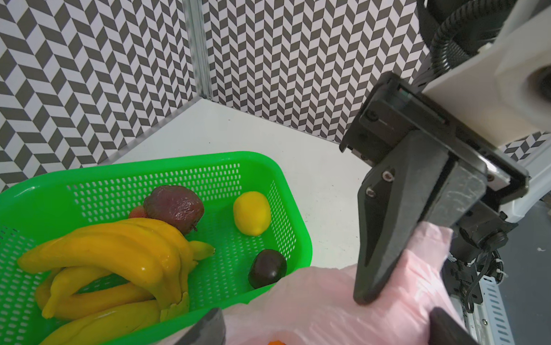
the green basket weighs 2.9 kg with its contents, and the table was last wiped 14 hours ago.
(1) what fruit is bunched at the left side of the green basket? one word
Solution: bananas
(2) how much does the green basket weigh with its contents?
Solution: it weighs 2.9 kg with its contents.
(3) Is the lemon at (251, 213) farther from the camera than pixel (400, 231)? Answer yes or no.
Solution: yes
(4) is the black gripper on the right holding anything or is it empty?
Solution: it's holding part of a thin pale pink bag.
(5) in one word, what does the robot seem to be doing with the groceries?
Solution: bagging
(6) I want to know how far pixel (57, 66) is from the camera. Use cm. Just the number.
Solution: 47.7
